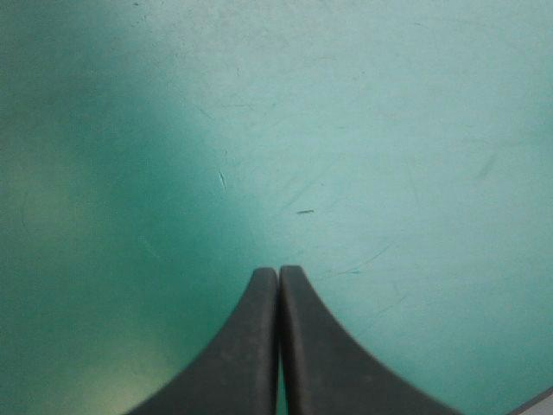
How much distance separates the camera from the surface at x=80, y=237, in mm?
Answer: Roughly 234 millimetres
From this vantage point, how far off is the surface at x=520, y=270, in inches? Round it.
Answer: Roughly 8 inches
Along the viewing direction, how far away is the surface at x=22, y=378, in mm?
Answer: Roughly 216 millimetres
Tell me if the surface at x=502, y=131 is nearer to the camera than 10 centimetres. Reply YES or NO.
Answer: NO
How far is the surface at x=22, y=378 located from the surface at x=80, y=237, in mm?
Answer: Roughly 74 millimetres
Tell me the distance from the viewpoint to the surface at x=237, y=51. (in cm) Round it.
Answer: Roughly 26 centimetres
